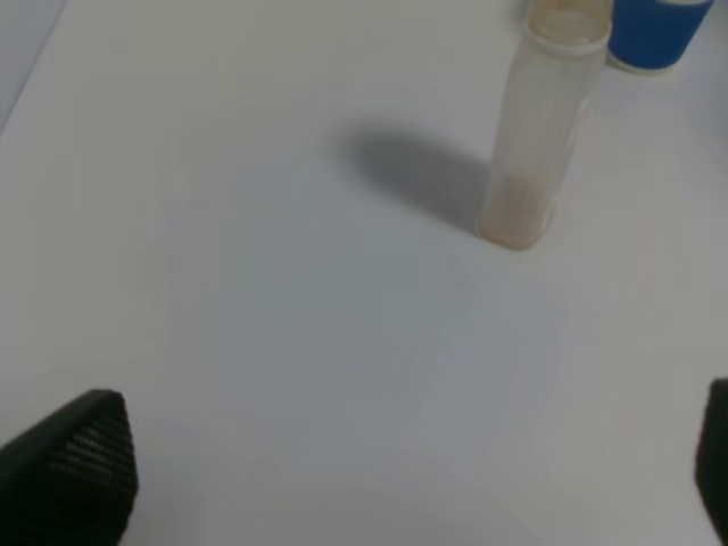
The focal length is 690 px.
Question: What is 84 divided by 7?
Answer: 12

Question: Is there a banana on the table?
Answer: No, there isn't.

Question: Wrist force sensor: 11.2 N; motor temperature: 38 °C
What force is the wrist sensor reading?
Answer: 11.2 N

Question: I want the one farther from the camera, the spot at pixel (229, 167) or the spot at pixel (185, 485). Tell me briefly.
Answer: My answer is the spot at pixel (229, 167).

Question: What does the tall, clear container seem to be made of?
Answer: It seems to be made of clear plastic or glass.

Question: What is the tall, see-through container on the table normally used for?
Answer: It is normally used for holding liquids.

